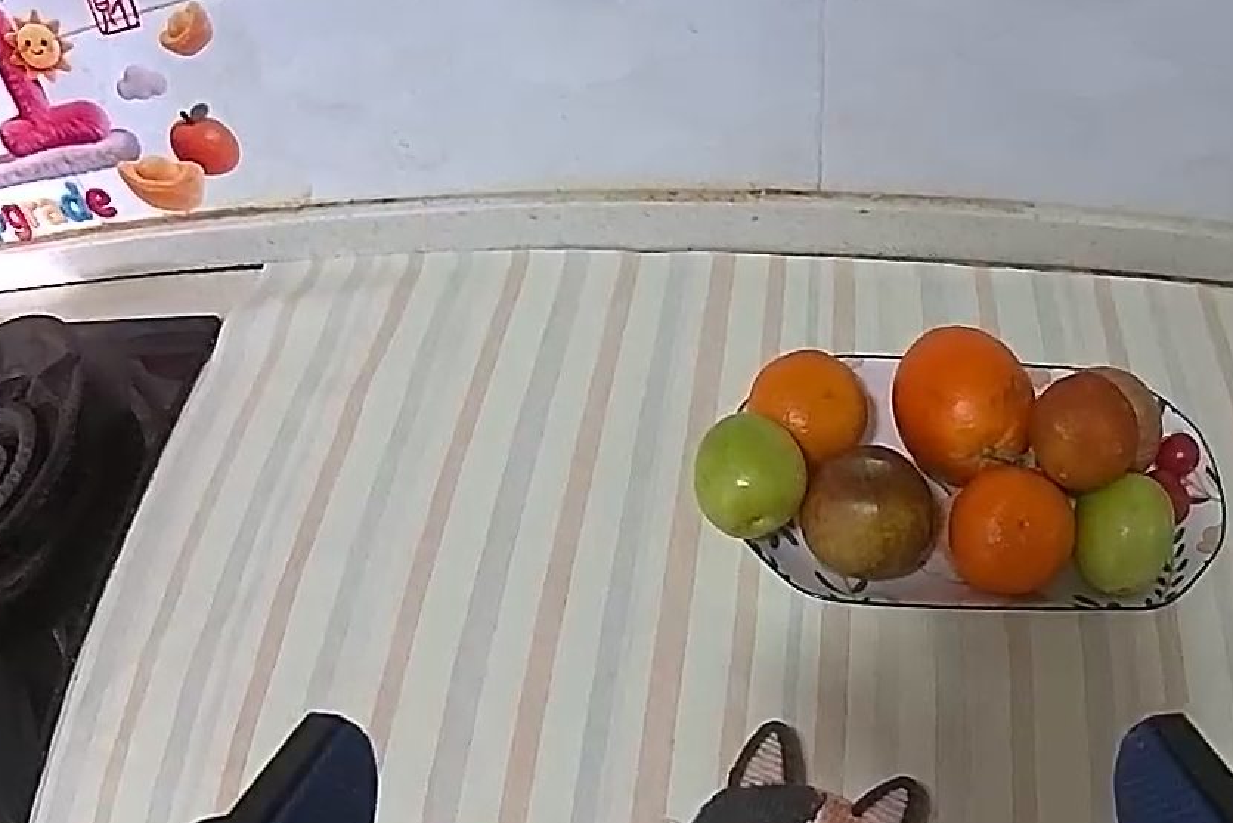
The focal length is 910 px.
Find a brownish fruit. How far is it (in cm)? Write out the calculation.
Pixel: (866, 509)
Edges: (808, 547), (930, 486)
Apparent size = sqrt((930 - 808)^2 + (547 - 486)^2) = 136 px
True size: about 6.4 cm
Depth = focal length * true size / apparent size = 910 * 6.4 / 136 = 42.8 cm
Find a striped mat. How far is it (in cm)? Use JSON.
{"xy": [470, 516], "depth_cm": 49.0}
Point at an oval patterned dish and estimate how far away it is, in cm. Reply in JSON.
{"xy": [1205, 509], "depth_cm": 44.8}
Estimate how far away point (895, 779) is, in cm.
39.7
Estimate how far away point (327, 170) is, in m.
0.572
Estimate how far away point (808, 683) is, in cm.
42.8
